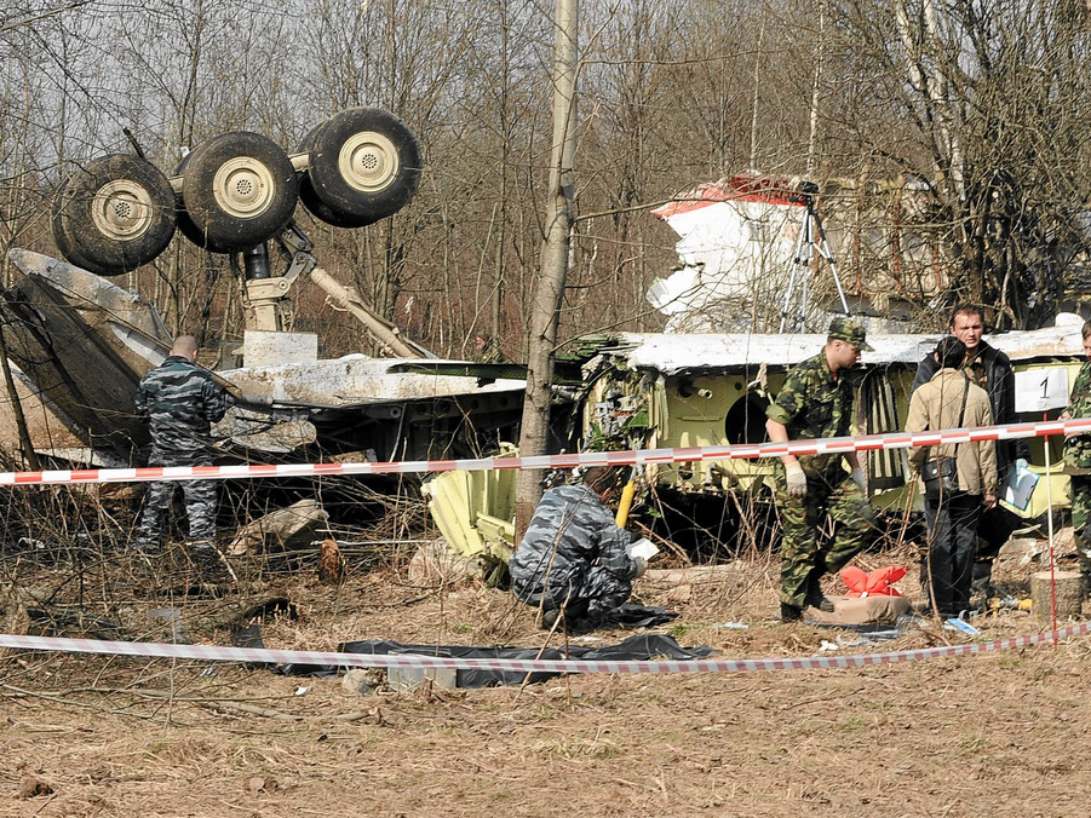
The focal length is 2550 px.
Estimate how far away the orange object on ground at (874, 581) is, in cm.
1551.6
